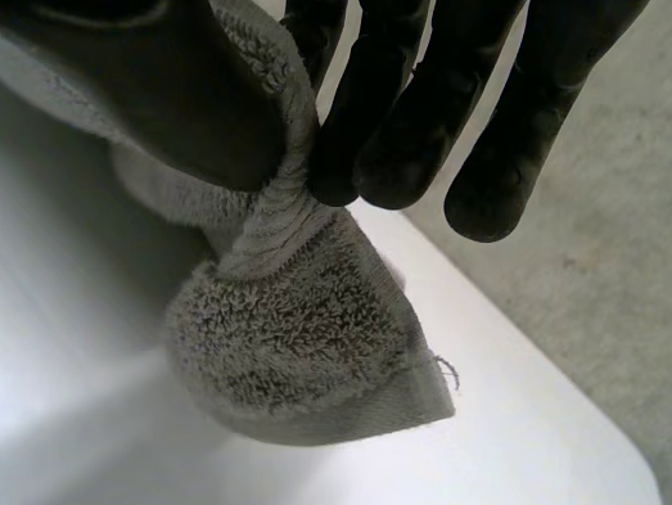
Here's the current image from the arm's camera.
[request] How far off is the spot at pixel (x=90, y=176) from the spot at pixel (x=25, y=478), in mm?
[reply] 195 millimeters
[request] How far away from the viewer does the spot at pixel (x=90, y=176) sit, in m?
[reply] 0.314 meters
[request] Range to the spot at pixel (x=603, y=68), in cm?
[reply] 58.7 centimeters
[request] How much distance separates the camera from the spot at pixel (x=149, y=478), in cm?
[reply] 20.2 centimeters
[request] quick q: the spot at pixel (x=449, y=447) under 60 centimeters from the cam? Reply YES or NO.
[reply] YES
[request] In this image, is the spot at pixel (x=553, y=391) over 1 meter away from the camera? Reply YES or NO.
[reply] NO
